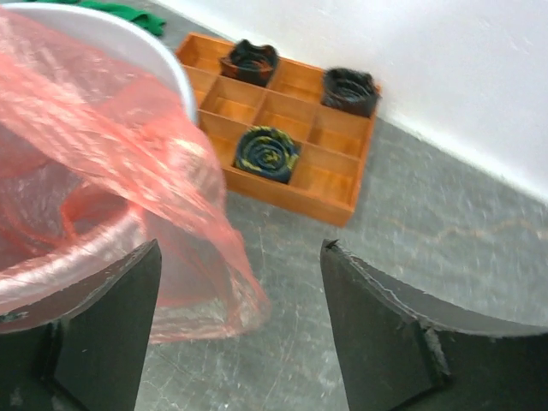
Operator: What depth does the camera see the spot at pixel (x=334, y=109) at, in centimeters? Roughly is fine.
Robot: The spot at pixel (x=334, y=109) sits about 58 centimeters away.
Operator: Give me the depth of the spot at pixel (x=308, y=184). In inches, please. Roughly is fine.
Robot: Estimated at 22 inches.
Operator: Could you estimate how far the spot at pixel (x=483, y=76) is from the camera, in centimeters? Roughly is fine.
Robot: The depth is 55 centimeters.
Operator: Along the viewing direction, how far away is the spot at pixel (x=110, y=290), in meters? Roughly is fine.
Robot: The camera is 0.09 meters from the spot at pixel (x=110, y=290).
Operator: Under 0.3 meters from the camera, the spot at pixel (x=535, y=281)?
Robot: no
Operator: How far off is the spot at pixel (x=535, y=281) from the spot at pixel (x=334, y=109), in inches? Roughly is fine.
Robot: Roughly 14 inches in a straight line.
